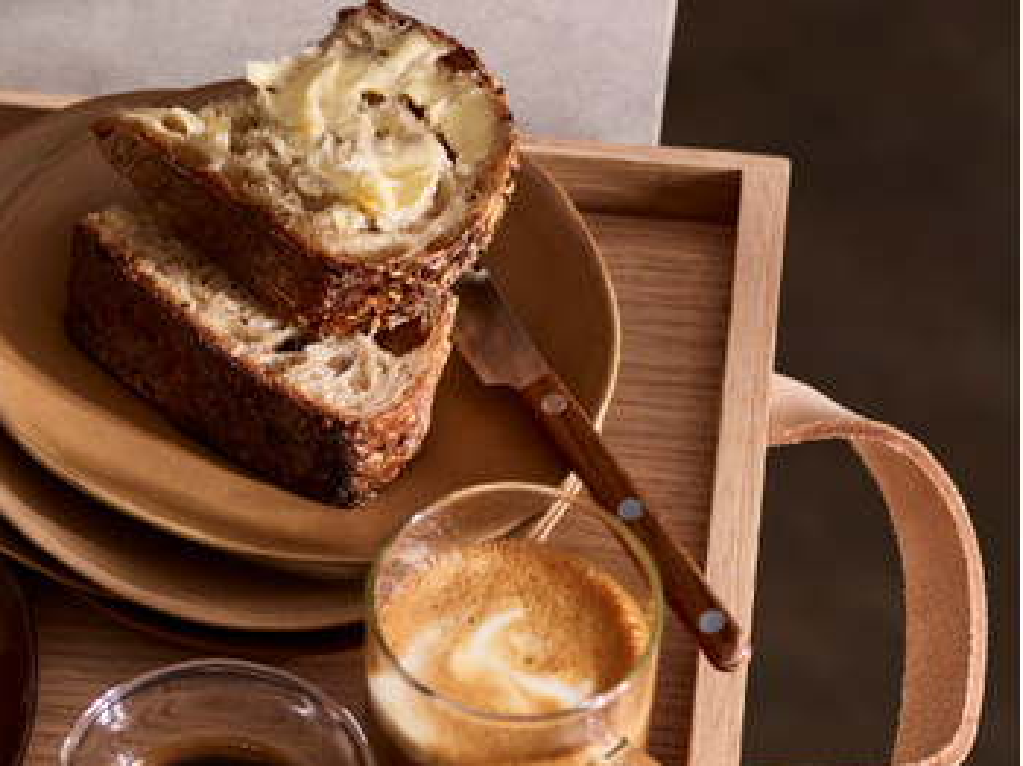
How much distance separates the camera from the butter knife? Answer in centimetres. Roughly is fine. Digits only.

84

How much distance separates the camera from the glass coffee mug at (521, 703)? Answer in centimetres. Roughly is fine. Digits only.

75

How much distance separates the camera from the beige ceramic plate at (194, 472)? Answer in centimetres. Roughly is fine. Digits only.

86

